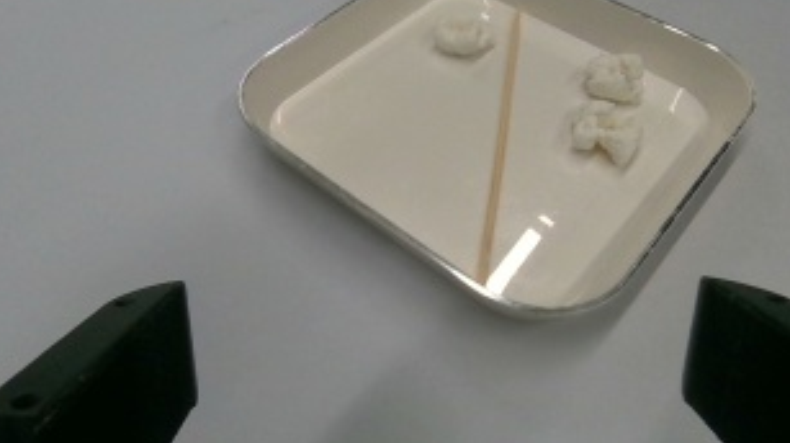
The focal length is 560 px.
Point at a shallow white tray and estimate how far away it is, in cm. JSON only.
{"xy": [374, 112], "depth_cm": 21.9}
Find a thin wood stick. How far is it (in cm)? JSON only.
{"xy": [515, 27], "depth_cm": 24.9}
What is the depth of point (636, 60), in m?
0.219
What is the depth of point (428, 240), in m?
0.186
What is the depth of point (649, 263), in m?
0.184
